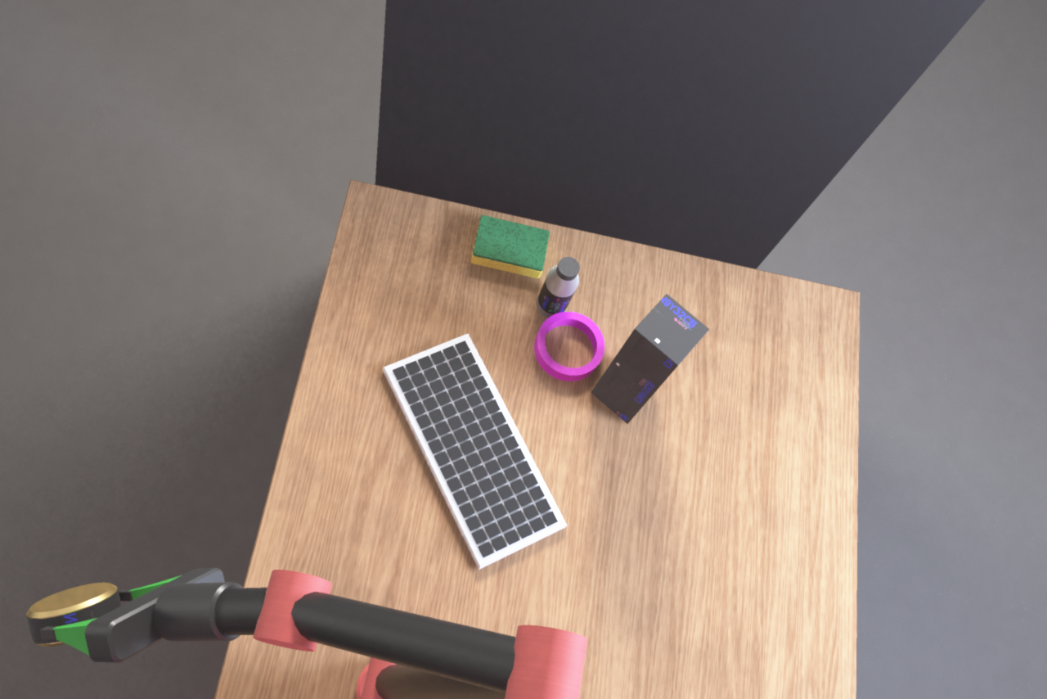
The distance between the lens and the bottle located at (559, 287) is 1.34m.
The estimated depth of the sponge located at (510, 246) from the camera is 1.42m.
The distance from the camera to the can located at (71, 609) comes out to 0.94m.
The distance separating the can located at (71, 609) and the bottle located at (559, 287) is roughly 0.71m.
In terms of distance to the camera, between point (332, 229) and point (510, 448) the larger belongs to point (332, 229).
